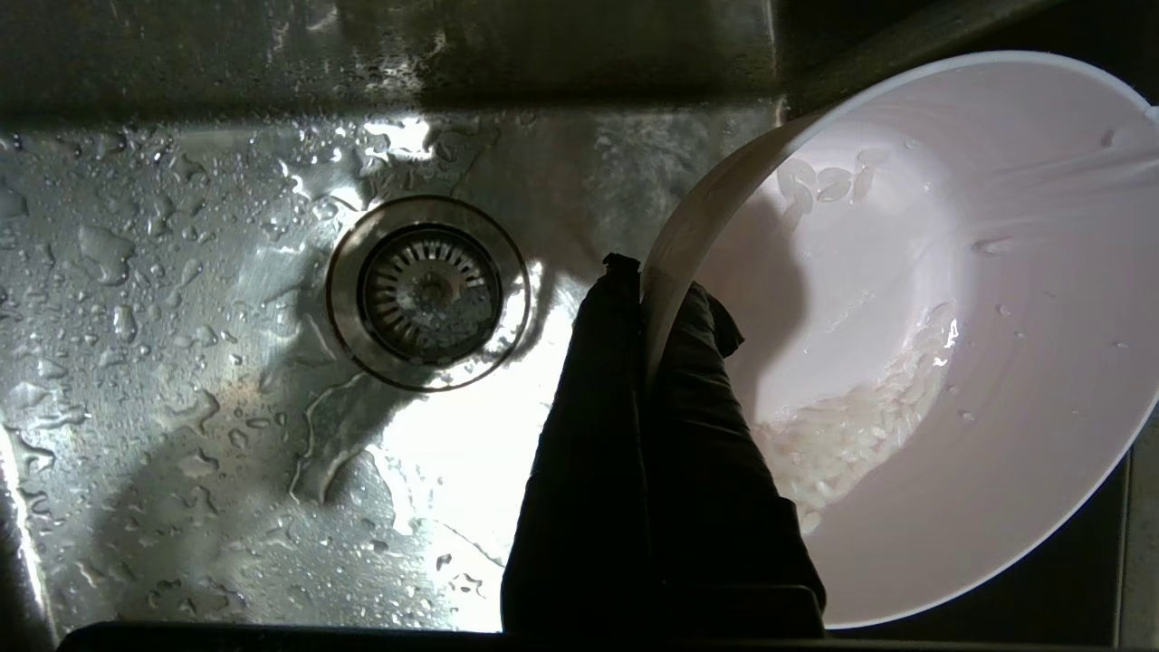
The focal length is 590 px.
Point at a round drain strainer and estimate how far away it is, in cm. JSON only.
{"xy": [428, 295], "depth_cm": 34.2}
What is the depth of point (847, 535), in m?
0.166
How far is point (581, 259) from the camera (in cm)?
35.4
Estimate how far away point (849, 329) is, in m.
0.171
